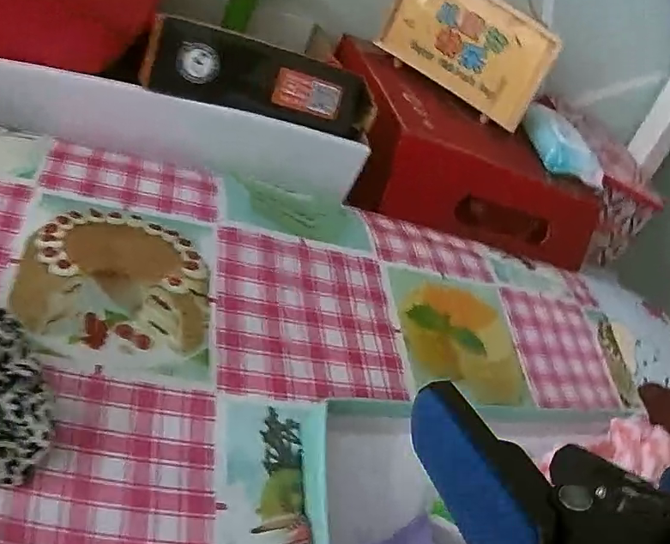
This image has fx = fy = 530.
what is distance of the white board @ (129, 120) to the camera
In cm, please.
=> 37.0
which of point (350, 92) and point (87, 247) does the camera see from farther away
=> point (350, 92)
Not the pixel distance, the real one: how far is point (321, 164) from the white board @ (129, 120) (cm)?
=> 16.2
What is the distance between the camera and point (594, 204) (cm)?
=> 61.6
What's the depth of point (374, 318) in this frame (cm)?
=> 35.2
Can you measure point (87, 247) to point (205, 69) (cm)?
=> 17.1
